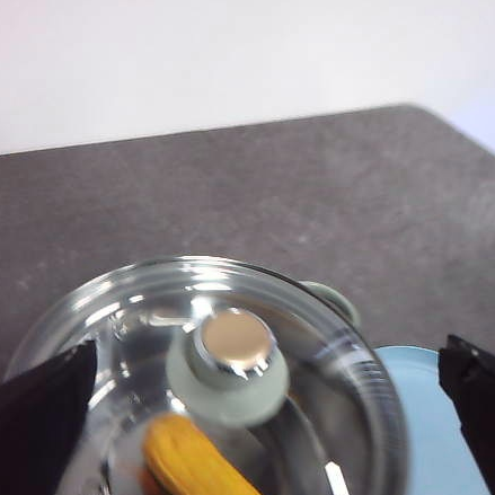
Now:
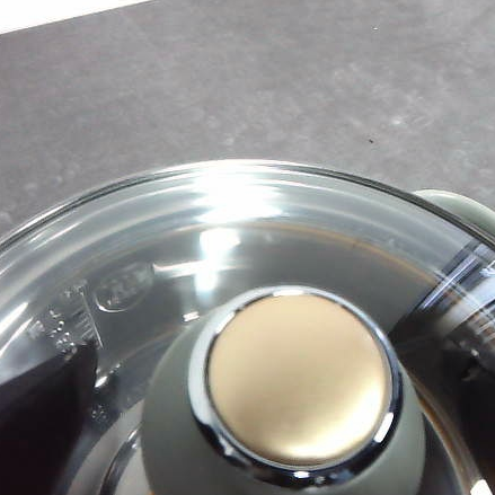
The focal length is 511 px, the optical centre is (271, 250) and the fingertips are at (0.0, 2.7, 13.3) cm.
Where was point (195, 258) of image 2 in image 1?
[178, 312]
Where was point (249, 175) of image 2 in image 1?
[211, 265]
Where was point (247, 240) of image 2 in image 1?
[207, 303]
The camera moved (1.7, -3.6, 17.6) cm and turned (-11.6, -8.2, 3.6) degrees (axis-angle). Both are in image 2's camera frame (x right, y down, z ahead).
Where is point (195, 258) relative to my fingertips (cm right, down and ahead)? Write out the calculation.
Same point in image 1: (178, 312)
Lens distortion: small
Corrected for the turn = (178, 312) rotated by (11.6, 8.2, -3.6) degrees = (253, 211)
Shift in x = 253 − 195 = 58 px
Pixels from centre = 253 − 271 = -18 px
Depth = (focal length × move right − pixels from centre × move ahead) / shift = (511 × 1.7 − (-18) × 17.6) / 58 = (868.7 − (-316.8)) / 58 = 1185.5 / 58 = 20.4 cm
Right of the camera = (x − centre x) × depth / focal length = (195 − 271) × 20.4 / 511 = -3.0 cm
Down from the camera = (y − centre y) × depth / focal length = (258 − 250) × 20.4 / 511 = 0.3 cm
From the fingertips = (right, down, depth) − fingertips = (-3.0, 0.3, 20.4) − (0.0, 2.7, 13.3) = (-3.0, -2.4, 7.1) cm
Between the fingers? no
